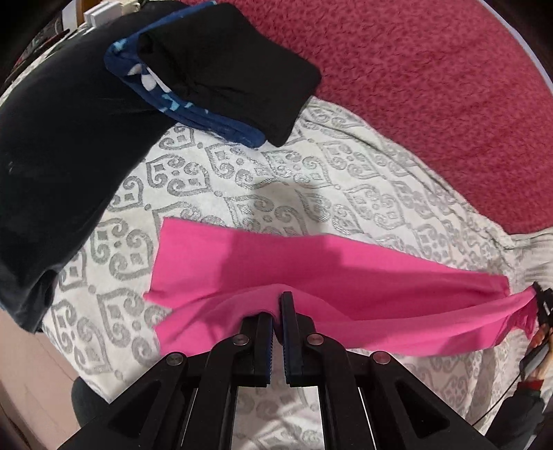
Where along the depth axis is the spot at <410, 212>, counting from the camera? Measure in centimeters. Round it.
around 31 cm
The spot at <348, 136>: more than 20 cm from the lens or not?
yes
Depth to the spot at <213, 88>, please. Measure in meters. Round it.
around 0.23 m
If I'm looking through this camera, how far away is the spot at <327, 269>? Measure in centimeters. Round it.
around 23 cm
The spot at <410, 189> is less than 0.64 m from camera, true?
yes
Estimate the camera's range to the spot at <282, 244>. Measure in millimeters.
around 237 mm
